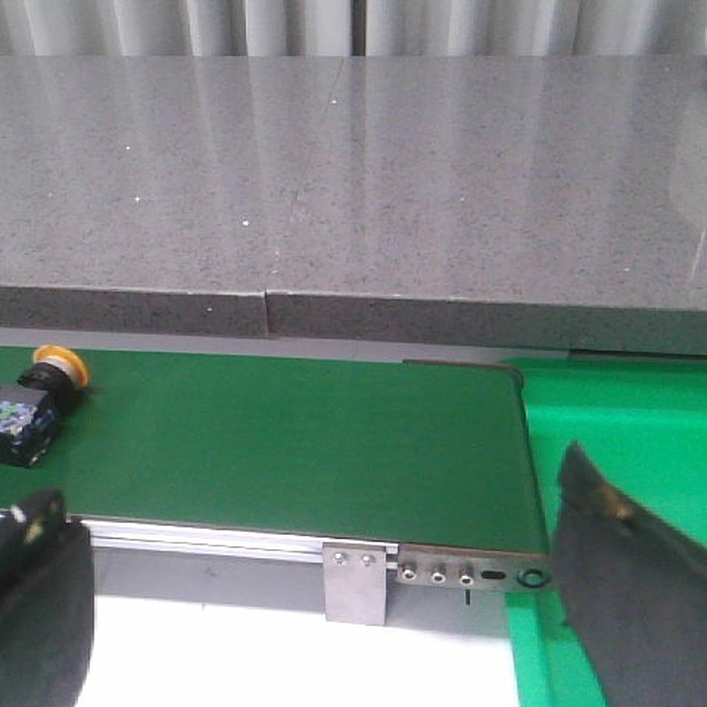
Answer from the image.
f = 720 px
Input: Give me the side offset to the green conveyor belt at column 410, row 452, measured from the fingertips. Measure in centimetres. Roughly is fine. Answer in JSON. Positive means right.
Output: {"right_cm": 6}
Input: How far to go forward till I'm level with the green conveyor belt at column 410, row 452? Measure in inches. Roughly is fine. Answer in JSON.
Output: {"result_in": 11}
